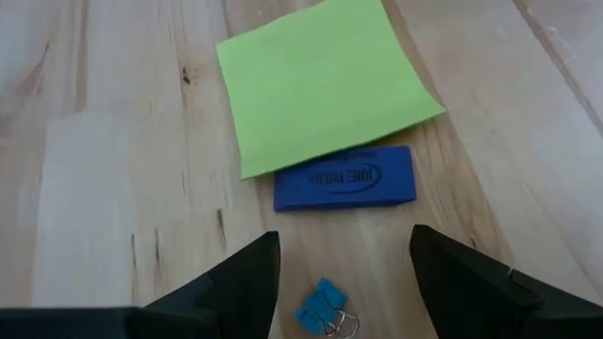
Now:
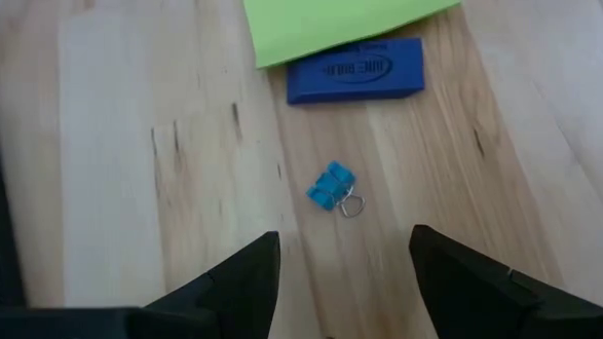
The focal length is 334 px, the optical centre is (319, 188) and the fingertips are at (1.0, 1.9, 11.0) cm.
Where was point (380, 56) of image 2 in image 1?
[368, 165]
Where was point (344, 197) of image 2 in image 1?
[336, 322]
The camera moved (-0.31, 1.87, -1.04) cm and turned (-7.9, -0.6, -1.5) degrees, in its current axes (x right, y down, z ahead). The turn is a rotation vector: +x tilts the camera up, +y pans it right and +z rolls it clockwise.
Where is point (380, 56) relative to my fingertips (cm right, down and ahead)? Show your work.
In image 1: (368, 165)
Lens distortion: small
Corrected for the turn = (368, 165) rotated by (7.9, 0.6, 1.5) degrees = (374, 119)
Disparity in y = 119 - 56 = 63 px
Pixels from centre = 119 - 188 = -69 px
Depth = (focal length * move down - pixels from centre * move ahead) / disparity = (334 * 1.87 - (-69) * (-1.04)) / 63 = (624.58 - 71.76) / 63 = 552.82 / 63 = 8.8 cm
Right of the camera = (x - centre x) * depth / focal length = (380 - 319) * 8.8 / 334 = 1.6 cm
Down from the camera = (y - centre y) * depth / focal length = (56 - 188) * 8.8 / 334 = -3.5 cm
From the fingertips = (right, down, depth) - fingertips = (1.6, -3.5, 8.8) - (1.0, 1.9, 11.0) = (0.6, -5.4, -2.2) cm
Between the fingers? no
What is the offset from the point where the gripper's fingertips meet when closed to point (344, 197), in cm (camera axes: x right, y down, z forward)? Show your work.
In image 1: (336, 322)
Lens distortion: small
Corrected for the turn = (336, 322) rotated by (7.9, 0.6, 1.5) degrees = (336, 272)
Disparity in y = 272 - 197 = 75 px
Pixels from centre = 272 - 188 = 84 px
Depth = (focal length * move down - pixels from centre * move ahead) / disparity = (334 * 1.87 - 84 * (-1.04)) / 75 = (624.58 - (-87.36)) / 75 = 711.94 / 75 = 9.5 cm
Right of the camera = (x - centre x) * depth / focal length = (344 - 319) * 9.5 / 334 = 0.7 cm
Down from the camera = (y - centre y) * depth / focal length = (197 - 188) * 9.5 / 334 = 0.3 cm
From the fingertips = (right, down, depth) - fingertips = (0.7, 0.3, 9.5) - (1.0, 1.9, 11.0) = (-0.3, -1.6, -1.5) cm
Between the fingers? no
